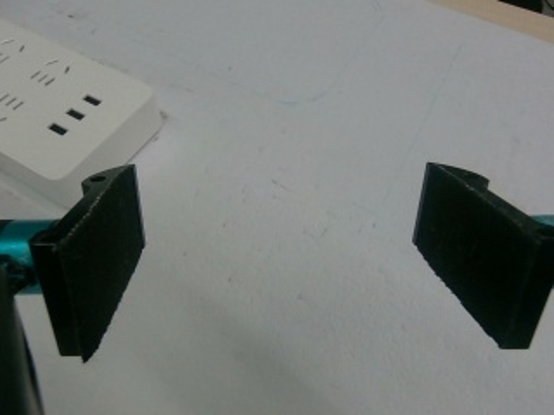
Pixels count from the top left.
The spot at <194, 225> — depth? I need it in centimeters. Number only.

21.3

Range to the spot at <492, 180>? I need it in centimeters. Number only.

25.1

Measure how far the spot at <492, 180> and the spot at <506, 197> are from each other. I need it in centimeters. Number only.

1.4

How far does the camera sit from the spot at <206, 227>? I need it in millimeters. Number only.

214

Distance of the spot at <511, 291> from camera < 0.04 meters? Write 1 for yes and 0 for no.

0

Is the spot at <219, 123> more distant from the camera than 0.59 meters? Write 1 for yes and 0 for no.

0

